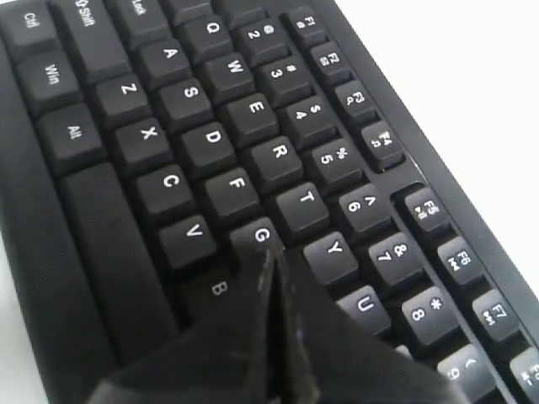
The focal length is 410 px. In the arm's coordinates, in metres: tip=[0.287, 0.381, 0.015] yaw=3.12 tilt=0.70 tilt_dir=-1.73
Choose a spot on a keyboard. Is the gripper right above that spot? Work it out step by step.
Keyboard: pixel (221, 128)
Spot straight below the gripper: (272, 302)
Error right in the image: about -0.018 m
Error up in the image: about 0.058 m
Image right, in the arm's axes = (cos(yaw), sin(yaw)) = (cos(3.12), sin(3.12)) = (-1.000, 0.022)
Image up, in the arm's axes = (-sin(yaw), cos(yaw)) = (-0.022, -1.000)
Move = error right * image right + error up * image up = -0.018 * (-1.000, 0.022) + 0.058 * (-0.022, -1.000) = (0.017, -0.058) m
Target = tip + move = (0.287, 0.381) + (0.017, -0.058) = (0.304, 0.323) m
Length of the move = sqrt(0.017^2 + (-0.058)^2) = 0.060 m
Lined up (within 0.02 m)? 0.060 >= 0.02, so no
